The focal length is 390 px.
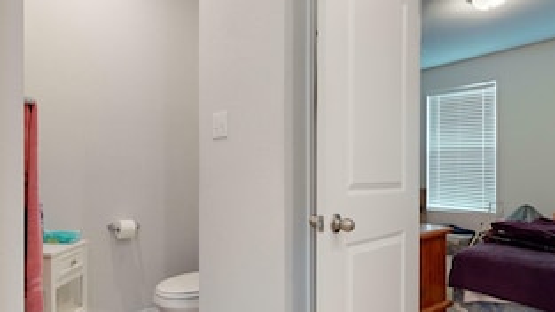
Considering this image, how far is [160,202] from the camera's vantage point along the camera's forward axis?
265cm

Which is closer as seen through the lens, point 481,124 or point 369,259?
point 369,259

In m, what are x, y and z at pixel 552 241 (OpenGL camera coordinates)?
(1.65, -0.55, -2.74)

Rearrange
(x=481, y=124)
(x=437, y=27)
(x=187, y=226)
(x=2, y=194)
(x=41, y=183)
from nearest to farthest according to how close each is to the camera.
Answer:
(x=2, y=194) < (x=41, y=183) < (x=187, y=226) < (x=437, y=27) < (x=481, y=124)

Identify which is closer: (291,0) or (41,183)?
(291,0)

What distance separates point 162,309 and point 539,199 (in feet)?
14.9

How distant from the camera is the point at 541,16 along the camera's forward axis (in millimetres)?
4209

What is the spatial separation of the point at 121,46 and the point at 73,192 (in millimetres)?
1028

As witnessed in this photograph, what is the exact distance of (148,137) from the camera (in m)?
2.62

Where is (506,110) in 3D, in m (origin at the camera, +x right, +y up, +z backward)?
(2.60, 0.51, -5.21)

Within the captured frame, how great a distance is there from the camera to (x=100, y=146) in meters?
2.40

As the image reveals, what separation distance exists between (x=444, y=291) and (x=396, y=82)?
1.37m

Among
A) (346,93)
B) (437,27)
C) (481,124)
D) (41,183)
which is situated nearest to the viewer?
(346,93)

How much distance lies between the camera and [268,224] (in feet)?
5.10

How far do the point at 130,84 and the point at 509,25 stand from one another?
150 inches

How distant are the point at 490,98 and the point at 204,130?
4526 millimetres

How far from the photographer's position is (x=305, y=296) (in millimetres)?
1566

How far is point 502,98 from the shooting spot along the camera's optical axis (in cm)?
523

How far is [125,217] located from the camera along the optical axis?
247cm

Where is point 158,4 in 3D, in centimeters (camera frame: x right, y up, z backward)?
(-89, 108, -274)

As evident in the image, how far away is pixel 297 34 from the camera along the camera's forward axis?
1.57 m

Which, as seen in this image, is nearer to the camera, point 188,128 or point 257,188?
point 257,188

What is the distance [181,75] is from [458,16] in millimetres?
2768
